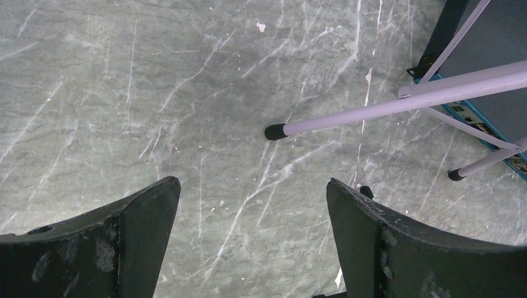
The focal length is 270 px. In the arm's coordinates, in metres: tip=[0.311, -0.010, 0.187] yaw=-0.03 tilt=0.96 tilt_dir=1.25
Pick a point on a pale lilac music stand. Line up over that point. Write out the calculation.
Pale lilac music stand: at (500, 79)
Where the gripper would land: (200, 168)
Offset right in the picture ≈ 0.202 m
Offset up in the picture ≈ 0.077 m
Picture right, in the arm's axes = (cos(yaw), sin(yaw)) = (cos(-0.03), sin(-0.03)) = (1.000, -0.030)
Picture up, in the arm's axes = (-sin(yaw), cos(yaw)) = (0.030, 1.000)
Move = offset right · picture right + offset up · picture up = 0.202 · (1.000, -0.030) + 0.077 · (0.030, 1.000) = (0.204, 0.071) m
Goal = tip + move = (0.311, -0.010) + (0.204, 0.071) = (0.515, 0.061) m
Distance to move = √(0.204² + 0.071²) = 0.216 m
Lined up before the move (within 0.02 m)? 0.216 ≥ 0.02, so no
